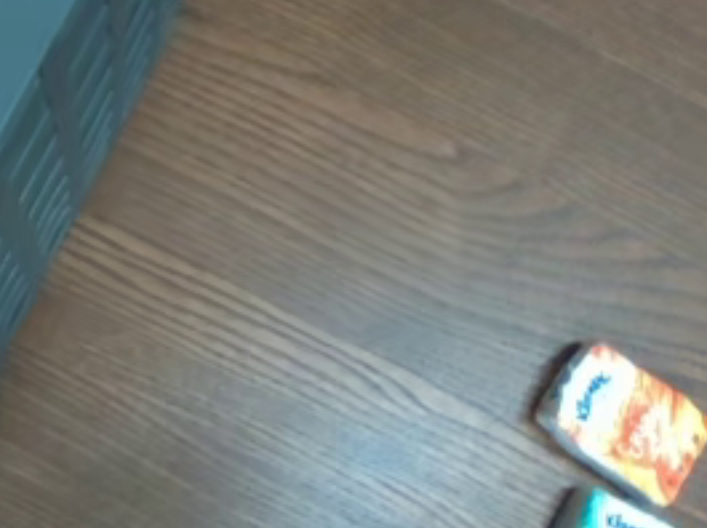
Query: Tell me if the snack bag at (x=630, y=425) would slide into a 10 cm opening without touching the sides. Answer yes or no.
Result: Yes.
Query: I need the length of the snack bag at (x=630, y=425). Give it in centimeters. No need to be exact. Tell me briefly.
Result: Estimated 8 cm.
